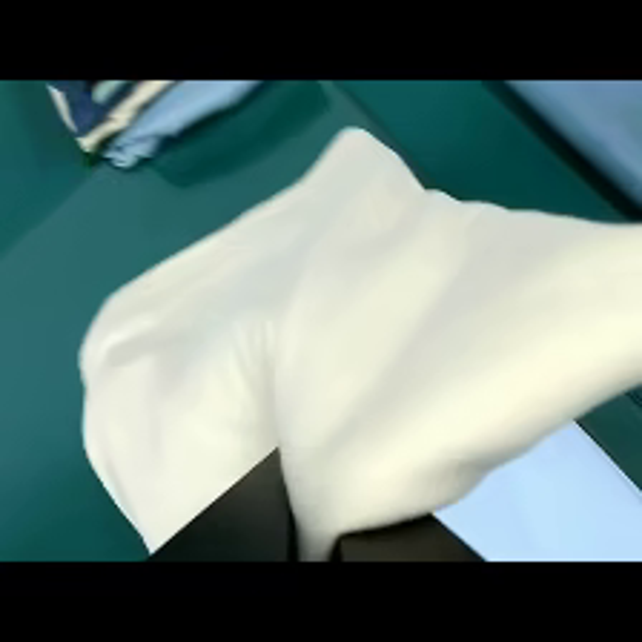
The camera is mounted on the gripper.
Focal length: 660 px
Prompt: Estimate the camera's range to the point at 141,153.
Response: 0.557 metres

Prompt: Tell me how far into the scene the point at 213,540 sits, measured from the camera.
Response: 0.112 metres

Prompt: For the log: distance between the point at 368,540 and the point at 213,540?
Response: 0.027 metres

